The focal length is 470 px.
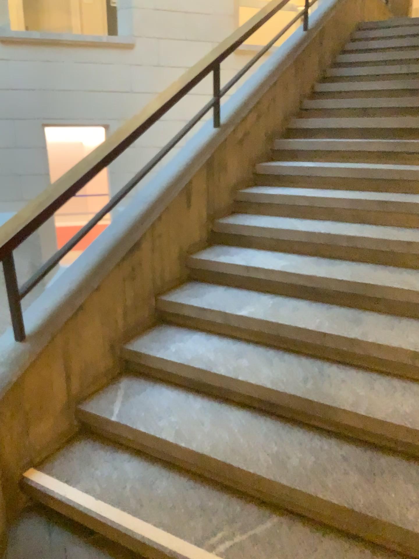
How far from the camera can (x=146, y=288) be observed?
97.2 inches

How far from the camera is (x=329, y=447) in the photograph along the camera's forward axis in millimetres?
1804

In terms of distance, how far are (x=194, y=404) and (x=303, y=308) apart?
0.71 m

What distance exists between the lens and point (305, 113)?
4.08 m

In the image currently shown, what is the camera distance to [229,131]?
10.1 ft

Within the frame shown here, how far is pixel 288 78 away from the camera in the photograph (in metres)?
3.82

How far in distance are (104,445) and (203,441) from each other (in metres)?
0.48

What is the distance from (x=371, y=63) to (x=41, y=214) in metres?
3.96

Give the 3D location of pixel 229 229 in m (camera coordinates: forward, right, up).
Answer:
(3.02, 0.13, 0.28)

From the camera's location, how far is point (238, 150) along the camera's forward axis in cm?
319

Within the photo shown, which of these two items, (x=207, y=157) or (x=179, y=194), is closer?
(x=179, y=194)

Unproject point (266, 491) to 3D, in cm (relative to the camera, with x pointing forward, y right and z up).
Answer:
(169, 21, -78)

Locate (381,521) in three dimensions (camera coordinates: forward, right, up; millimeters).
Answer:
(1479, 546, -782)

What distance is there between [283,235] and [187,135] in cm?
83

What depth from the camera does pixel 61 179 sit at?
2.00m

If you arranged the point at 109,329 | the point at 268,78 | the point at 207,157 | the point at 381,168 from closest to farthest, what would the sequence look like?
the point at 109,329 < the point at 207,157 < the point at 381,168 < the point at 268,78

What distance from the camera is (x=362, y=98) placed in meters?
3.98

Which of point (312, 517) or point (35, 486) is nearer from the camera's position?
point (312, 517)

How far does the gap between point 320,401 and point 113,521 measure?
880mm

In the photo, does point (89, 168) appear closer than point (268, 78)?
Yes

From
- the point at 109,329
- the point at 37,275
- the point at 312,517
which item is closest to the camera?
the point at 312,517

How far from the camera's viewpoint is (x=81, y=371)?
2102 millimetres

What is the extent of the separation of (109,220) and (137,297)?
1.46ft
